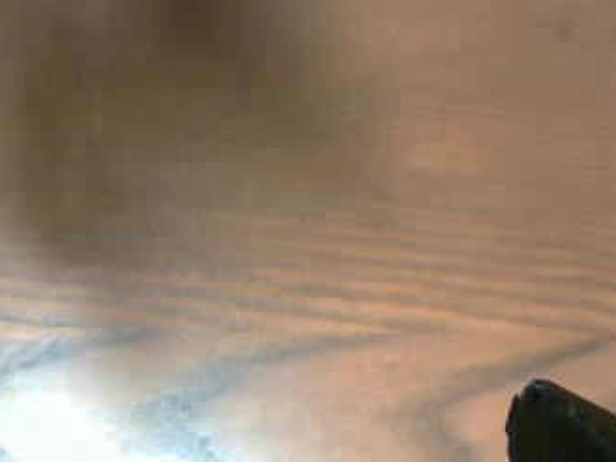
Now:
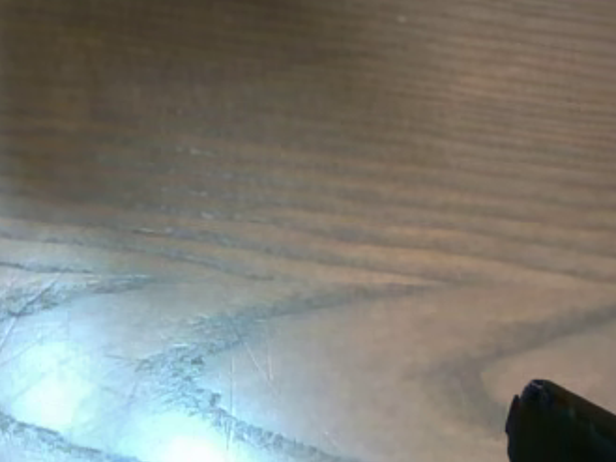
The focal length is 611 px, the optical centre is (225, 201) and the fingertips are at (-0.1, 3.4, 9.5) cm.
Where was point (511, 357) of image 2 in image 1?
[470, 399]
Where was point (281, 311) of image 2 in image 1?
[259, 359]
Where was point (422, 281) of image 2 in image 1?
[383, 330]
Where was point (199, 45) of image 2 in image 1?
[183, 131]
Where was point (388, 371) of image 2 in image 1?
[359, 414]
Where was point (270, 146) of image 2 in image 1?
[245, 214]
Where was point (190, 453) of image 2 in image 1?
out of view
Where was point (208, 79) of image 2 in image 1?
[191, 159]
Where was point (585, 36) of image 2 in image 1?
[506, 117]
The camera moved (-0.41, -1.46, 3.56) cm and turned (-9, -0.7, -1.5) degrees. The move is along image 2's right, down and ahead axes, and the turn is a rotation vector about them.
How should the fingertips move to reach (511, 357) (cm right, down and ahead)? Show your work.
Match in image 1: (470, 399)
Lens distortion: small
Without the rotation = (470, 399) rotated by (9, 0.7, 1.5) degrees = (465, 304)
Parallax in y = 304 - 357 = -53 px
Pixels from centre = 304 - 201 = 103 px
Depth = (focal length × move down - pixels from centre × move ahead) / parallax = (611 × (-1.46) - 103 × 3.56) / (-53) = (-892.06 - 366.68) / (-53) = -1258.74 / (-53) = 23.7 cm
Right of the camera ≈ 11.3 cm
Down from the camera ≈ 6.1 cm
Offset = (right, down, depth) - fingertips = (11.3, 6.1, 23.7) - (-0.1, 3.4, 9.5) = (11.4, 2.7, 14.2) cm
Between the fingers? no
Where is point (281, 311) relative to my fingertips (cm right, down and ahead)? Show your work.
Match in image 1: (259, 359)
Lens distortion: small
Without the rotation = (259, 359) rotated by (9, 0.7, 1.5) degrees = (263, 261)
Parallax in y = 261 - 311 = -50 px
Pixels from centre = 261 - 201 = 60 px
Depth = (focal length × move down - pixels from centre × move ahead) / parallax = (611 × (-1.46) - 60 × 3.56) / (-50) = (-892.06 - 213.6) / (-50) = -1105.66 / (-50) = 22.1 cm
Right of the camera = (x - centre x) × depth / focal length = (281 - 225) × 22.1 / 611 = 2.0 cm
Down from the camera = (y - centre y) × depth / focal length = (311 - 201) × 22.1 / 611 = 4.0 cm
Offset = (right, down, depth) - fingertips = (2.0, 4.0, 22.1) - (-0.1, 3.4, 9.5) = (2.1, 0.6, 12.6) cm
Between the fingers? no
